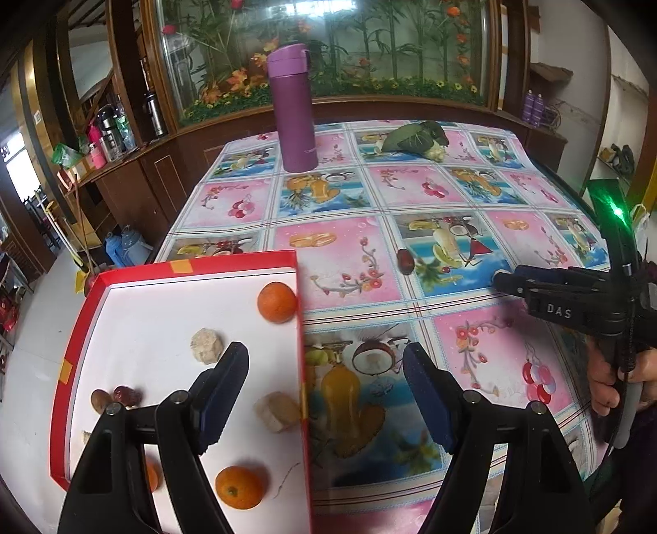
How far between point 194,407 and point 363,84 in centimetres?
141.1

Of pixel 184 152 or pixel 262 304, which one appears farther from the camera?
pixel 184 152

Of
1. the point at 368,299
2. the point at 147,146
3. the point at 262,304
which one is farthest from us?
the point at 147,146

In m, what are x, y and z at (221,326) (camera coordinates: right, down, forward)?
(-0.093, 0.043, 0.212)

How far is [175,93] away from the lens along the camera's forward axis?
3.004 ft

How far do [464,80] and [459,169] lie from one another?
1167mm

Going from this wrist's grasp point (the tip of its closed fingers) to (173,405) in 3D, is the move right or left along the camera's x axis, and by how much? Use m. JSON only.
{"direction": "left", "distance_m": 0.051}

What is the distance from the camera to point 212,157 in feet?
3.89

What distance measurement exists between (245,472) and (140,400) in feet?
0.39

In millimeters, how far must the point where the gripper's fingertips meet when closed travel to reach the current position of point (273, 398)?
60

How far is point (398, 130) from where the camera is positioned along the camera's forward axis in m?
0.43

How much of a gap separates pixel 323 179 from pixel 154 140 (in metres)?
1.36

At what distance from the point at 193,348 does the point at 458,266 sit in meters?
0.27

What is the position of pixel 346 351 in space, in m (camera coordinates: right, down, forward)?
(0.017, 0.059, 0.198)

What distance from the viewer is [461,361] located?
179 mm

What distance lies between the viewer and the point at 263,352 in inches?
7.71

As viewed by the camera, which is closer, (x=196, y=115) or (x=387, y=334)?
(x=387, y=334)

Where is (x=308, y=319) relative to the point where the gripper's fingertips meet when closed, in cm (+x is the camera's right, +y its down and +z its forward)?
(-1.5, 0.2, 9.1)

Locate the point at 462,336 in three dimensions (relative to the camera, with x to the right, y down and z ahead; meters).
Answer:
(0.120, 0.051, 0.194)

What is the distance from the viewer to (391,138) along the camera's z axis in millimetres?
427

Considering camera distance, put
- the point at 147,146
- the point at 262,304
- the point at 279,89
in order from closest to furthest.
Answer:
the point at 262,304 → the point at 279,89 → the point at 147,146

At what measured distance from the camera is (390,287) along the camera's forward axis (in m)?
0.24

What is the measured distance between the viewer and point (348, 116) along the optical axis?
3.517ft

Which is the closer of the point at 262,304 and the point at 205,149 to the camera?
the point at 262,304

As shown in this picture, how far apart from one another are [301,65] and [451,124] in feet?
1.36

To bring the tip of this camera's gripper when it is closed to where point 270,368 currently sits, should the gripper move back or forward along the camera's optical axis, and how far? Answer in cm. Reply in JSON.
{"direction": "forward", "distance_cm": 5.6}

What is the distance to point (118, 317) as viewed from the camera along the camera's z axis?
215mm
